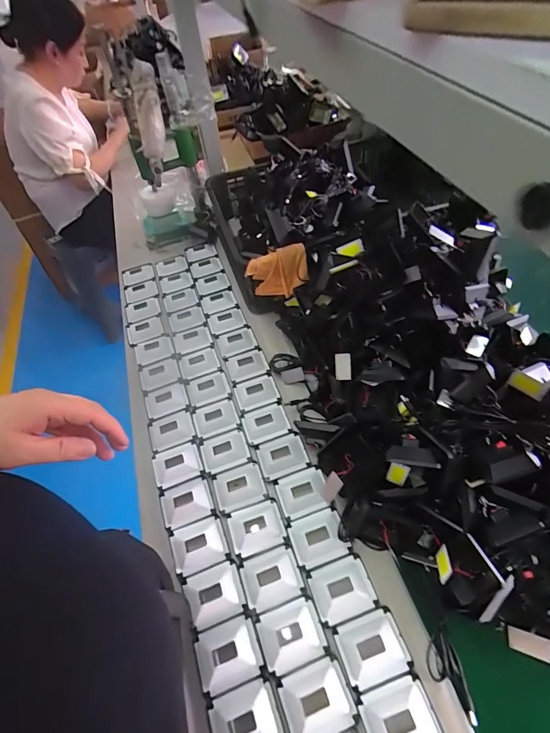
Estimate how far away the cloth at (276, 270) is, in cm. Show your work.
Edges: (245, 272), (308, 272)
Real size: about 12.8 cm
Apparent size = 308 - 245 = 63 px
Focal length: about 380 px
Distance = focal length * real size / apparent size = 380 * 12.8 / 63 = 77.2 cm
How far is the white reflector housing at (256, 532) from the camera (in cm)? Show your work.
Edges: (230, 538), (281, 520)
Real size: about 8.0 cm
Apparent size = sqrt((281 - 230)^2 + (538 - 520)^2) = 54 px
Distance = focal length * real size / apparent size = 380 * 8.0 / 54 = 56.3 cm
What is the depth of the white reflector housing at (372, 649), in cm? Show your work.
Edges: (357, 618), (385, 681)
Real size: about 8.5 cm
Apparent size = sqrt((385 - 357)^2 + (681 - 618)^2) = 69 px
Distance = focal length * real size / apparent size = 380 * 8.5 / 69 = 46.8 cm
